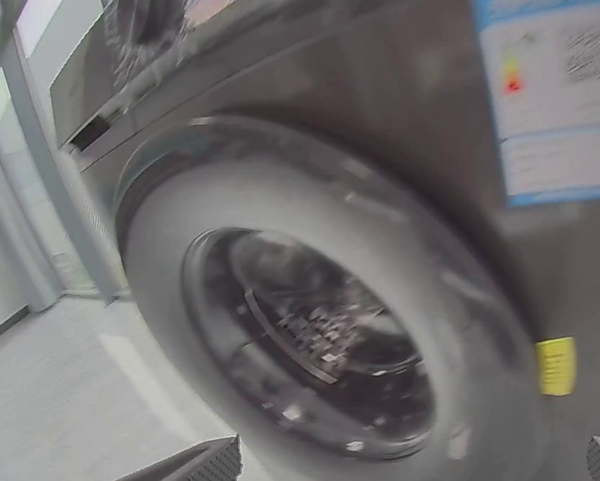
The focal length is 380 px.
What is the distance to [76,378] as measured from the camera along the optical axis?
1747 millimetres

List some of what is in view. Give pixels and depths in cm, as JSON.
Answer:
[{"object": "machine", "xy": [359, 246], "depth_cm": 25.8}]

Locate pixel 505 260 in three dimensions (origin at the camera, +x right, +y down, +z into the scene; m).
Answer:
(0.116, 0.011, 0.194)

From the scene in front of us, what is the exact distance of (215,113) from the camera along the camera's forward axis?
10.89 inches

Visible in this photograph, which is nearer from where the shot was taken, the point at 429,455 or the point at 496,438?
the point at 496,438

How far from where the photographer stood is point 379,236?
0.245 metres

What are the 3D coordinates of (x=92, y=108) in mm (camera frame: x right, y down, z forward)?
(-223, -135, 377)

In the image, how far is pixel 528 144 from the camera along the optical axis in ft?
0.517

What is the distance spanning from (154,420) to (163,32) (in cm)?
123.7

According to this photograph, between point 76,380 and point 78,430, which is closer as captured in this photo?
point 78,430

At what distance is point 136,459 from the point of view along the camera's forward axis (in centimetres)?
102.8

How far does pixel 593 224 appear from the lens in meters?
0.152

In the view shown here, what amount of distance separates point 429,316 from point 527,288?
76 millimetres

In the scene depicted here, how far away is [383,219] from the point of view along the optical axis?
0.775 ft

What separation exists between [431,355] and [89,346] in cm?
229.6

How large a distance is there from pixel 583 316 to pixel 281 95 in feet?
0.756

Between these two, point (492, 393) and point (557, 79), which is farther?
point (492, 393)

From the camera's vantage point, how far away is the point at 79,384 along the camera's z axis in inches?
65.78
